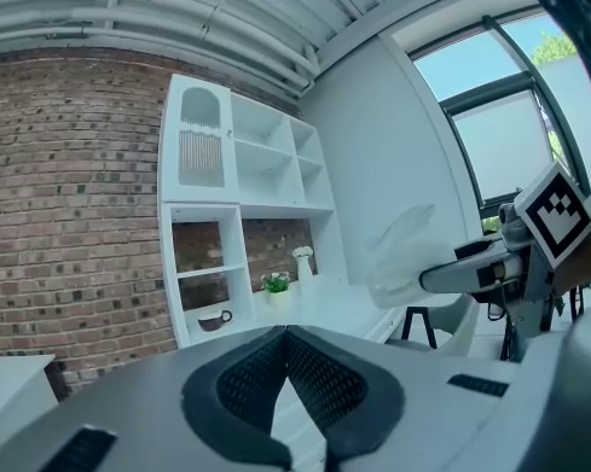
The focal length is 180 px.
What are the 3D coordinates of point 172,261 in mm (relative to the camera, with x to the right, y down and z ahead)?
(-392, 81, 508)

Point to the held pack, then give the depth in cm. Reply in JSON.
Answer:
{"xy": [403, 245], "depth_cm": 19.2}

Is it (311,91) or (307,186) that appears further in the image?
(311,91)

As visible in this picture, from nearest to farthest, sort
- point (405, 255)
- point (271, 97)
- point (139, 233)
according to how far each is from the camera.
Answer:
point (405, 255), point (139, 233), point (271, 97)

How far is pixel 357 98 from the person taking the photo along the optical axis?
4.054ft

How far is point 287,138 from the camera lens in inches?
40.27

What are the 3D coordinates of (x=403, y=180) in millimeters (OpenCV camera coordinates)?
(701, -362, 1078)

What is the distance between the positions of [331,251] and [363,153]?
29.62 inches

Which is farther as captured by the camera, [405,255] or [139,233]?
[139,233]

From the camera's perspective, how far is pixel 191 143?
23.69 inches

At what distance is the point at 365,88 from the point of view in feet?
3.869

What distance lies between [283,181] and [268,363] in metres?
1.061

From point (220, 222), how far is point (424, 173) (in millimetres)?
1228

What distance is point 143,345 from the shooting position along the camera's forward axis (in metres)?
0.575

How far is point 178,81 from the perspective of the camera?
56.9 centimetres

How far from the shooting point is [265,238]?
3.755ft

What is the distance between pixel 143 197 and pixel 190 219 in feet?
0.921

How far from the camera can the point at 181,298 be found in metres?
0.743
